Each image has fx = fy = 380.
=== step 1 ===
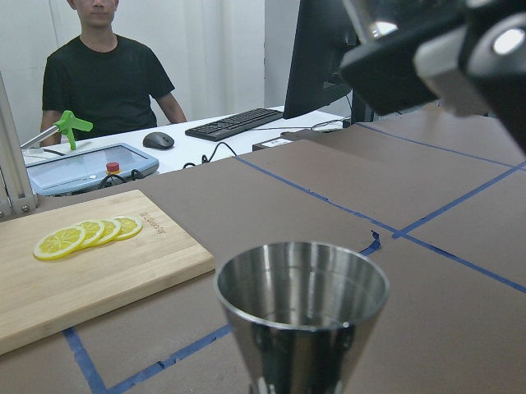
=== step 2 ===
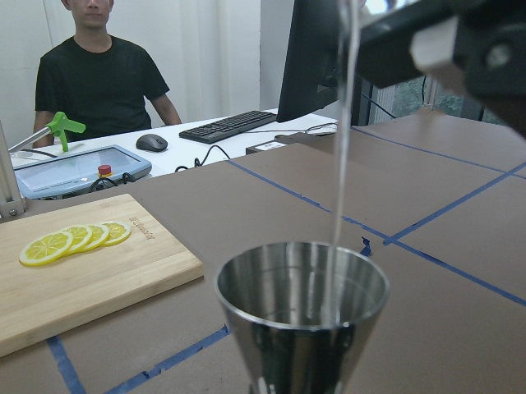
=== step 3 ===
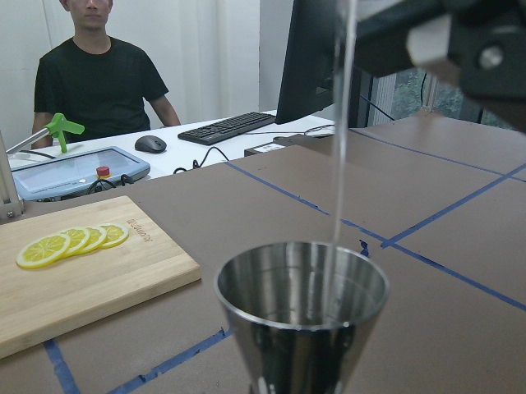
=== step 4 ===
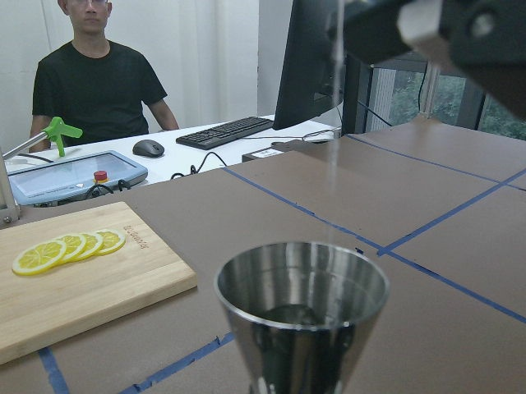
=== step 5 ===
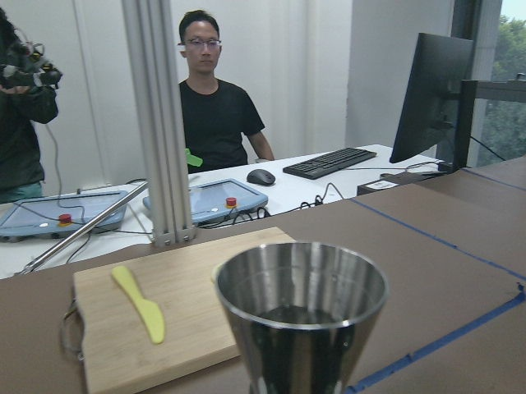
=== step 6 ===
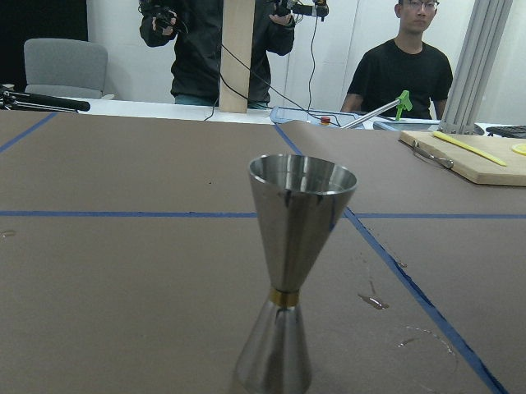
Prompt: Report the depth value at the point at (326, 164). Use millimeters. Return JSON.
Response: {"result_mm": 181}

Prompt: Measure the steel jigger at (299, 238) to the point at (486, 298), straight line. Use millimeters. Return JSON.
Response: {"result_mm": 217}

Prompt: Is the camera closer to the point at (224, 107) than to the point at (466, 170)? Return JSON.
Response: {"result": false}

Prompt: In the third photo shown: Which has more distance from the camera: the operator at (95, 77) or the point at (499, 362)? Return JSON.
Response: {"result": "operator at (95, 77)"}

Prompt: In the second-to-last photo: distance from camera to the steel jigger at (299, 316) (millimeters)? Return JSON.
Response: {"result_mm": 160}

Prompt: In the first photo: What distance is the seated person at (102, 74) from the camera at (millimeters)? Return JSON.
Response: {"result_mm": 1611}

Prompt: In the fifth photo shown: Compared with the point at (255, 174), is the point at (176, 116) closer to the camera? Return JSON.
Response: {"result": true}

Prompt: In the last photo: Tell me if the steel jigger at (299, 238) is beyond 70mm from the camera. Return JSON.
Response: {"result": true}

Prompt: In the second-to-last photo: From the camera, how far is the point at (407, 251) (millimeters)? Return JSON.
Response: {"result_mm": 622}

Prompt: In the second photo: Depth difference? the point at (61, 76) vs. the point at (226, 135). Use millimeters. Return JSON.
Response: {"result_mm": 236}

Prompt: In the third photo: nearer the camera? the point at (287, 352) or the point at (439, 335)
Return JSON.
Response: {"result": "point at (287, 352)"}

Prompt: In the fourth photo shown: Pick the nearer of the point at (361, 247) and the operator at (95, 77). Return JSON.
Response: {"result": "point at (361, 247)"}

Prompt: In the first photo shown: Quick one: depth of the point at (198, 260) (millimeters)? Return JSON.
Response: {"result_mm": 428}

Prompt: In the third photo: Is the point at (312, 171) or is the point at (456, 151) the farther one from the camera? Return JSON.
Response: {"result": "point at (456, 151)"}

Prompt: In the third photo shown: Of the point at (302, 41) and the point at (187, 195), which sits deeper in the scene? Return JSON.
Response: {"result": "point at (302, 41)"}

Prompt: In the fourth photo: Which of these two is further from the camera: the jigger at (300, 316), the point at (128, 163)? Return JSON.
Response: {"result": "point at (128, 163)"}

